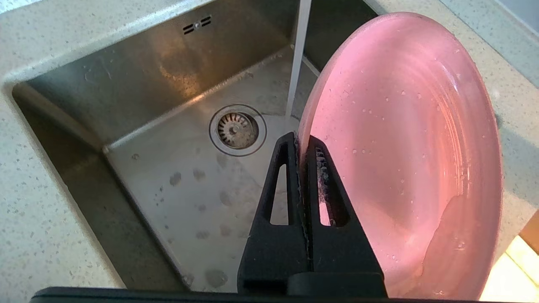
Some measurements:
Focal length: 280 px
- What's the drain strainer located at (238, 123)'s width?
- 116 mm
